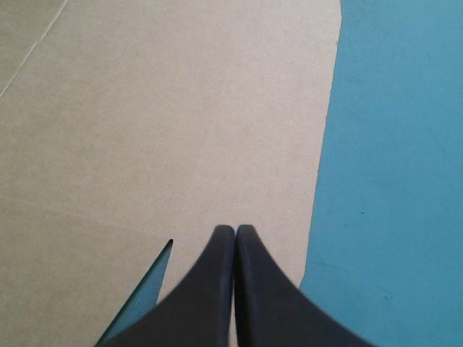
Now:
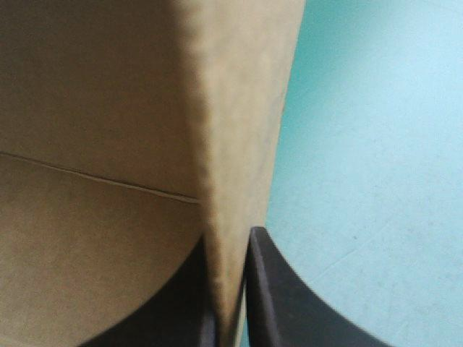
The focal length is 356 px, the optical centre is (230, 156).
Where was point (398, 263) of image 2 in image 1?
out of view
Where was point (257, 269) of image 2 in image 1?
on the gripper
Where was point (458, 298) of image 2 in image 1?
out of view
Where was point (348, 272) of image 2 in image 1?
out of view
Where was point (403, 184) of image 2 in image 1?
out of view
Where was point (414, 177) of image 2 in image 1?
out of view
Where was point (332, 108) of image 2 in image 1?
out of view
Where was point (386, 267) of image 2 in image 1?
out of view
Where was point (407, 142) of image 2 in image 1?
out of view
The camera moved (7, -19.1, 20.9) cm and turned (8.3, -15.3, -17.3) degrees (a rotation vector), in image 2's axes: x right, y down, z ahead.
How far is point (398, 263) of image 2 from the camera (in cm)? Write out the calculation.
Same point in image 1: out of view, so can't triangulate
Depth ≈ 20.6 cm
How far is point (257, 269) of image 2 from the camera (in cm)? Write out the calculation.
Same point in image 1: it moves with the camera, so can't triangulate
Depth ≈ 8.9 cm
